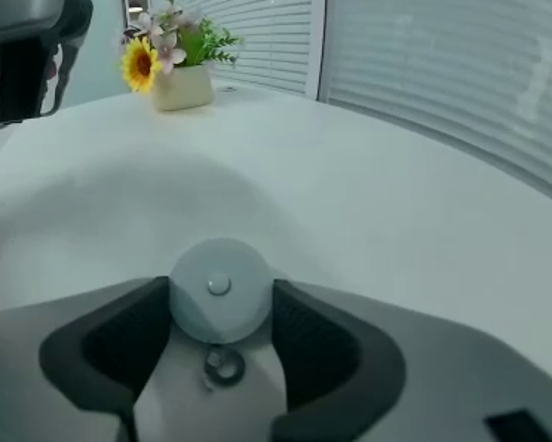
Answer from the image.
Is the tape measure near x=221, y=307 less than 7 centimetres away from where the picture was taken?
nope
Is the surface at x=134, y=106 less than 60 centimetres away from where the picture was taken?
yep
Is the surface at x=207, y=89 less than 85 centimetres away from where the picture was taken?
yep
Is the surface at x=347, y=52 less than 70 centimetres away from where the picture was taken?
yep
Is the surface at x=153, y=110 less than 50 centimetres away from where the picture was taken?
yep
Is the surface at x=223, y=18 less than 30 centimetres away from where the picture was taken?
nope
